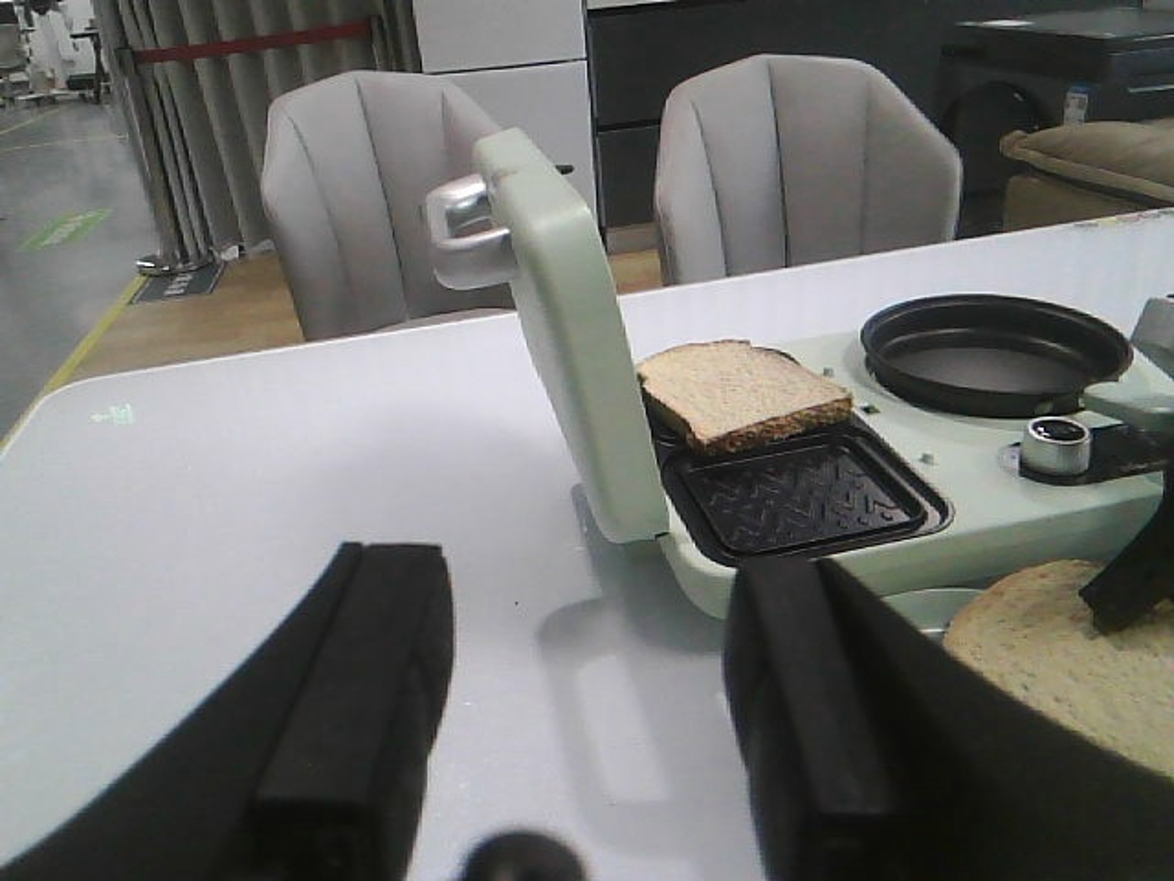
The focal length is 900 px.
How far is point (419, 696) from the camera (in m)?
0.095
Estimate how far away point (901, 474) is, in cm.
50.0
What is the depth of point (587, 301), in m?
0.357
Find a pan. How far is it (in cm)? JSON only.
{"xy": [996, 356], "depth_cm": 63.4}
